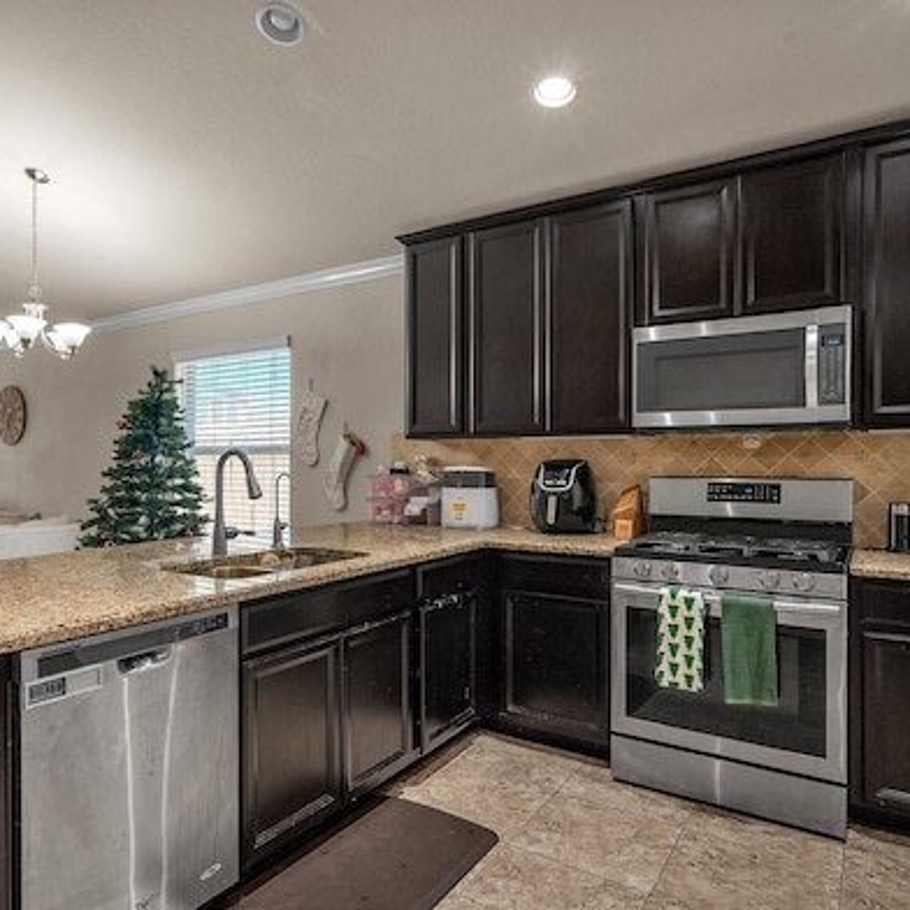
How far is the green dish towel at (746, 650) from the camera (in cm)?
242.4
